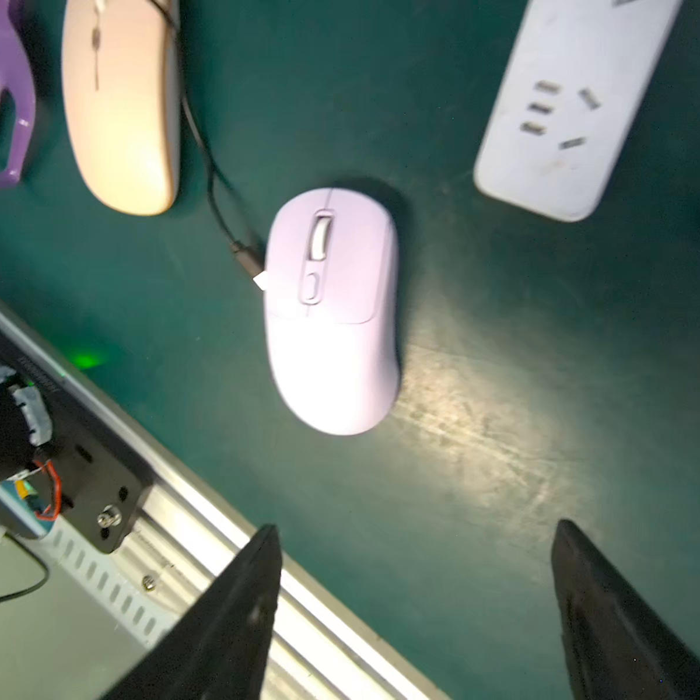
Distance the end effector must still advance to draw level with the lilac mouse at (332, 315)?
Approximately 3.4 inches
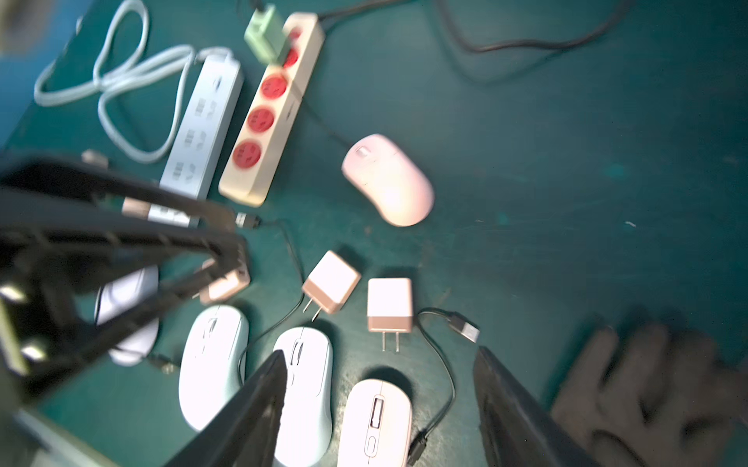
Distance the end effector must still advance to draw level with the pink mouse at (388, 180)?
Approximately 8.0 inches
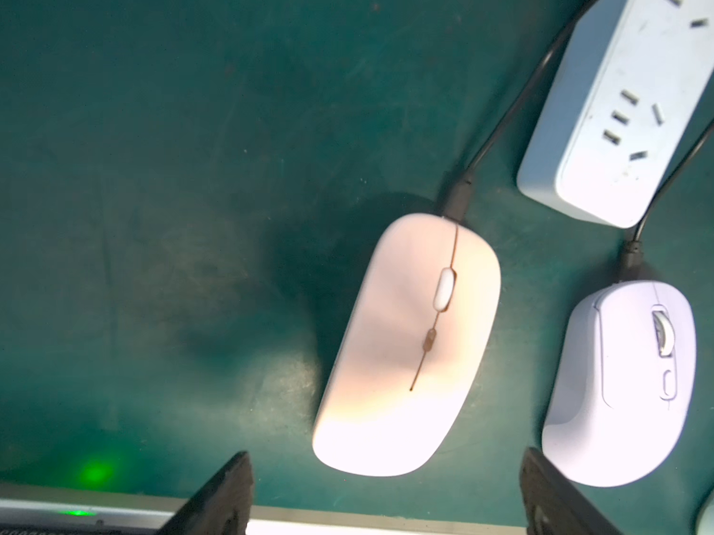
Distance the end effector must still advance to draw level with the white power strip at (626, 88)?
Approximately 2.3 inches
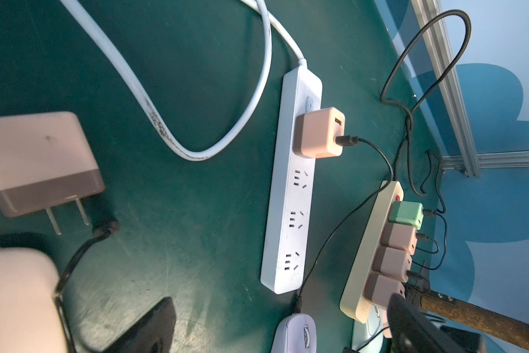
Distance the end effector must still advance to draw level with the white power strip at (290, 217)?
Approximately 4.9 inches
